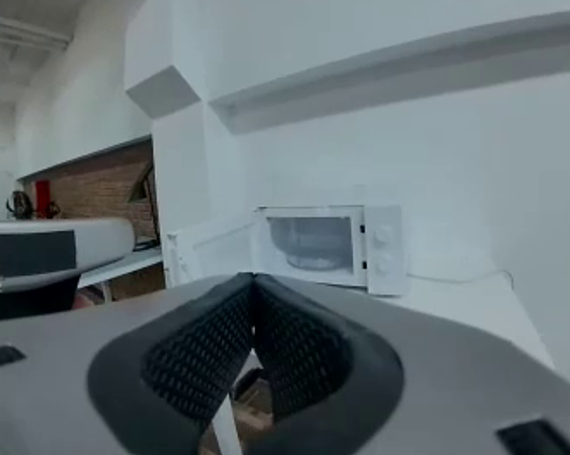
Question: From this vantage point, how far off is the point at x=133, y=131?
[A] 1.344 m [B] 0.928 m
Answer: A

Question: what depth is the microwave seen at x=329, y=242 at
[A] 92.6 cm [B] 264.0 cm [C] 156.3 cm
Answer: A

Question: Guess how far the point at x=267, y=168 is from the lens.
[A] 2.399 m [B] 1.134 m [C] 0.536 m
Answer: B

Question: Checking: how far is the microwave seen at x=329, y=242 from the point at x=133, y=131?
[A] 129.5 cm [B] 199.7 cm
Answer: A

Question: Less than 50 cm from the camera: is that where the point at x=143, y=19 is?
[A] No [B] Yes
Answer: A

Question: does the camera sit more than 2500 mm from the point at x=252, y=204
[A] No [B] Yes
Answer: A

